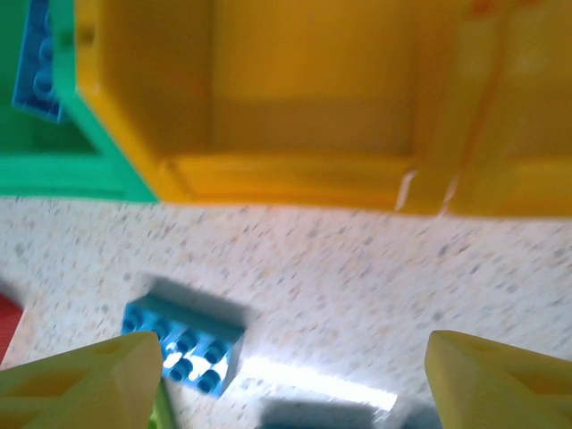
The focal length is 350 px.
measured depth of the orange bin at <304, 170> ... 134 mm.
pixel <519, 365> camera depth ... 70 mm.
camera-nearest of pixel <458, 75> and the blue lego at <185, 344> ... Pixel <458, 75>.
line length the blue lego at <185, 344> to the orange bin at <304, 170> ... 109 mm.
camera range to pixel <375, 130> ... 164 mm.
pixel <380, 157> camera depth ... 127 mm.
pixel <356, 180> depth estimate ... 132 mm.
